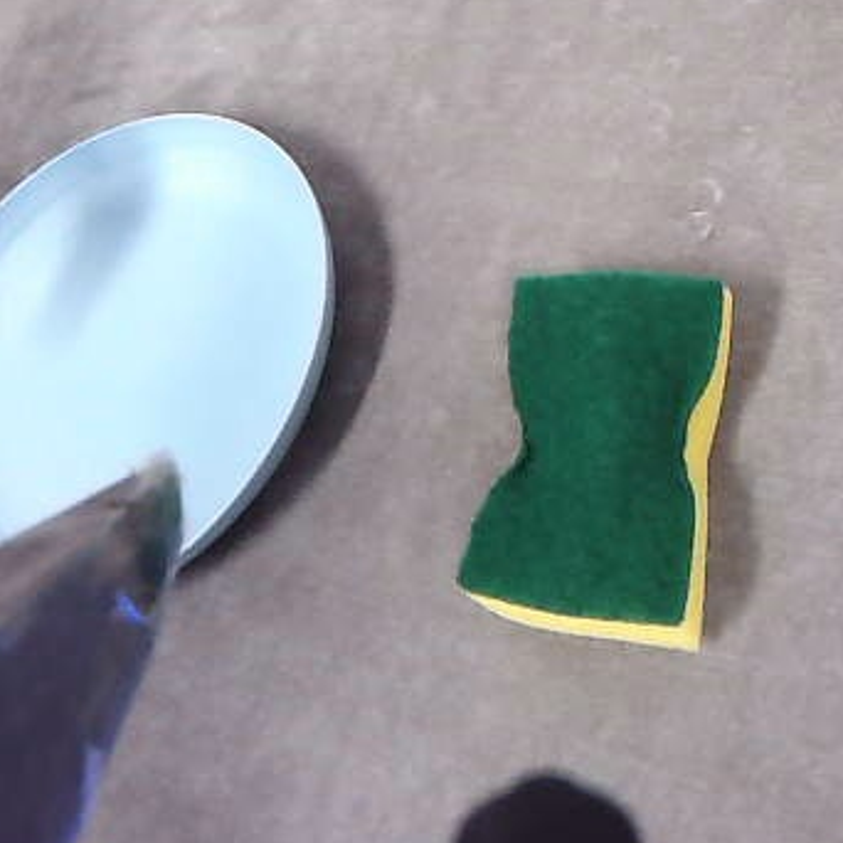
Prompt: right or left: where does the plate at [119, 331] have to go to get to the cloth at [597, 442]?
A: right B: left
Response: A

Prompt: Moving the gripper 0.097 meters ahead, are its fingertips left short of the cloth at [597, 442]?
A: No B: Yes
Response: B

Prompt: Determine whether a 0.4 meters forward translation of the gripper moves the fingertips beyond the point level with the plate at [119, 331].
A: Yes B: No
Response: A

